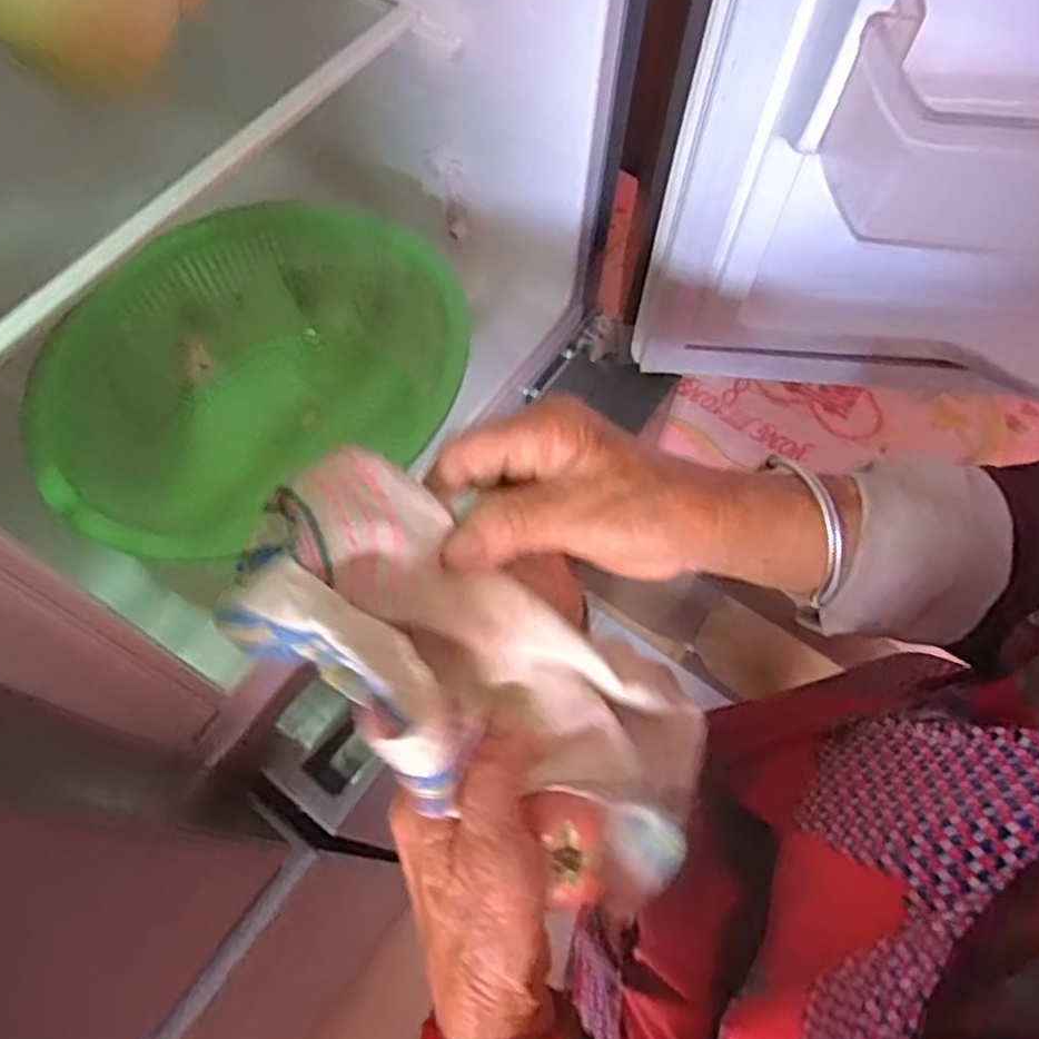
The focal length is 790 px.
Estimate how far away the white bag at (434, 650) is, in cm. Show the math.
Edges: (260, 524), (685, 861)
True size ≈ 20.2 cm
Size in pixels = √((685 - 260)² + (861 - 524)²) = 542 px
Distance from the camera = focal length × true size / size in pixels = 790 × 20.2 / 542 = 29.4 cm
